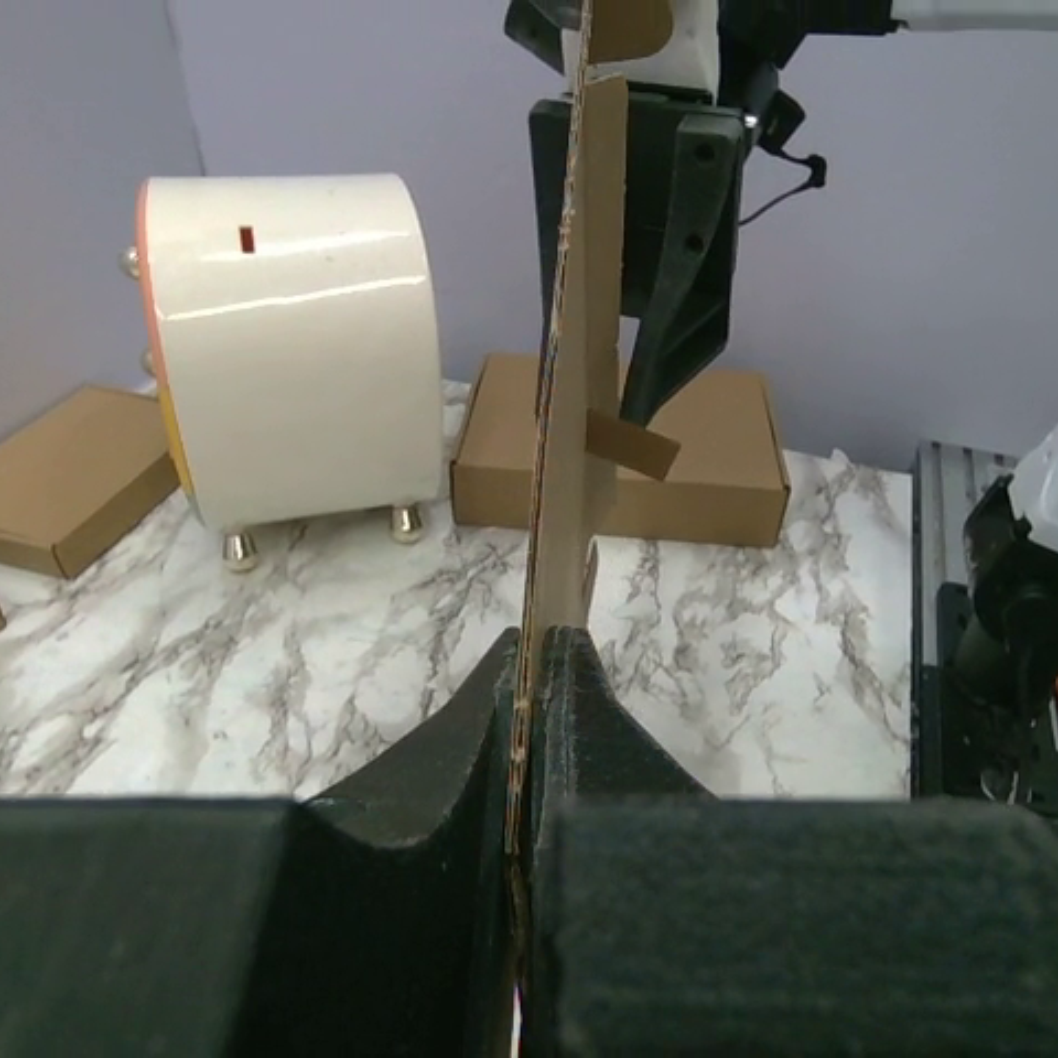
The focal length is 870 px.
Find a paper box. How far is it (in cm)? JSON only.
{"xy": [724, 494], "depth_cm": 66.8}
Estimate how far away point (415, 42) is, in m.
0.74
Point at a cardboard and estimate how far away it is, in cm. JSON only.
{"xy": [54, 497], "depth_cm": 65.1}
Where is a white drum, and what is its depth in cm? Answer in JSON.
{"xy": [289, 287], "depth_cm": 52.0}
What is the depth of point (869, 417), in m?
0.83
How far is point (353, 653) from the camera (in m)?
0.59
